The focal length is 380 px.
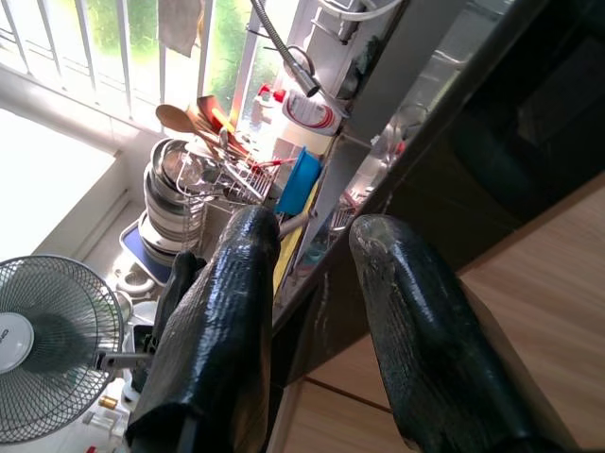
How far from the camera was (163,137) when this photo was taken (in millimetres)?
1172

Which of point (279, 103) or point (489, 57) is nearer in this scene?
point (489, 57)

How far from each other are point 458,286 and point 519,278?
1.072 ft

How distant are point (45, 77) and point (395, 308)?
1.392 m

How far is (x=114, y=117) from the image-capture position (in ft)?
3.824

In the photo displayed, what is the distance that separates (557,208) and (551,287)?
12.9 cm

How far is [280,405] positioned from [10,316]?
0.521 metres

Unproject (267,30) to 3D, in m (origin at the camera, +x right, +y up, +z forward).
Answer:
(-0.053, 0.281, 0.572)

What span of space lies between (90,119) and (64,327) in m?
0.685

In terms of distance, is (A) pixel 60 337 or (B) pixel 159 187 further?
(B) pixel 159 187

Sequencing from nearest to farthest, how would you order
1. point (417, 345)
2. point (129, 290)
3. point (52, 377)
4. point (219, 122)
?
point (417, 345)
point (52, 377)
point (219, 122)
point (129, 290)

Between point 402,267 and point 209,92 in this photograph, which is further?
point 209,92

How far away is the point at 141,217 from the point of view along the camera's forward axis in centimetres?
125.8

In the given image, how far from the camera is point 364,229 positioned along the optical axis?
91 mm

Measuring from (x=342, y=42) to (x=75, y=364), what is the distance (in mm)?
841

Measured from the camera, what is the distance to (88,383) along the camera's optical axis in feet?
2.622

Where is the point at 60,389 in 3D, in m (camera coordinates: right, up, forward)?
(-0.492, -0.346, 0.774)

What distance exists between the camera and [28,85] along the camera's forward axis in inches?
45.73

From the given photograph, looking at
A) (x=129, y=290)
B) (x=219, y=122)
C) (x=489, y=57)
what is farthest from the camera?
(x=129, y=290)

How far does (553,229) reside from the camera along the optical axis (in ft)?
0.919

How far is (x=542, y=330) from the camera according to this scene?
1.298 feet

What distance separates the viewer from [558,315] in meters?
0.367

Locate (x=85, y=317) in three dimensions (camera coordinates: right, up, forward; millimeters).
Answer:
(-482, -217, 842)
